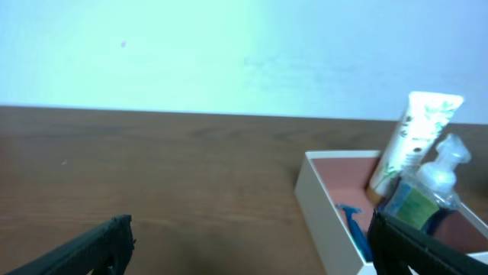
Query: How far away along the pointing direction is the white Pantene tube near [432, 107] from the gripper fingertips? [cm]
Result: 25.6 cm
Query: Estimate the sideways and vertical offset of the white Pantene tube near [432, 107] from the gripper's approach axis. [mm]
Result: 261 mm right, 40 mm down
